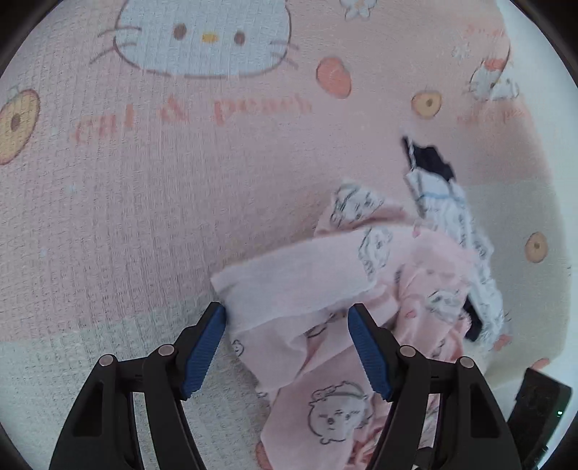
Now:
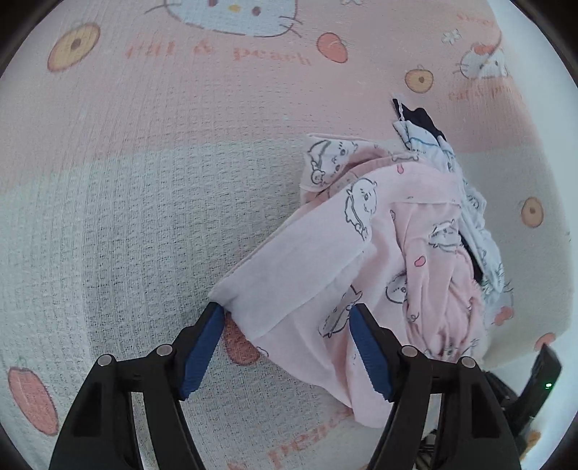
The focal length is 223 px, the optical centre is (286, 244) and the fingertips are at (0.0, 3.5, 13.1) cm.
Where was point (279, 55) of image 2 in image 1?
[273, 103]
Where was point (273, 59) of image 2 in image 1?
[266, 112]
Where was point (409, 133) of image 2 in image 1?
[422, 187]
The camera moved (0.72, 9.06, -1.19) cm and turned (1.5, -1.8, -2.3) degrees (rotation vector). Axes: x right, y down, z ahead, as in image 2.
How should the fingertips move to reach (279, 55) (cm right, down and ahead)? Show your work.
Match in image 1: (273, 103)
Lens distortion: too large to triangulate
Depth by eye ≈ 17.9 cm
Right of the camera ≈ -0.8 cm
Down from the camera ≈ -21.0 cm
Offset = (right, down, depth) - fingertips = (-0.8, -21.0, 17.9) - (0.0, 3.5, 13.1) = (-0.8, -24.5, 4.8) cm
Would closing now pinch that exact spot? no
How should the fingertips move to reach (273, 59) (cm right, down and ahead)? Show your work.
Match in image 1: (266, 112)
Lens distortion: too large to triangulate
Depth by eye ≈ 17.6 cm
Right of the camera ≈ -1.4 cm
Down from the camera ≈ -19.7 cm
Offset = (right, down, depth) - fingertips = (-1.4, -19.7, 17.6) - (0.0, 3.5, 13.1) = (-1.4, -23.2, 4.5) cm
Would closing now pinch that exact spot? no
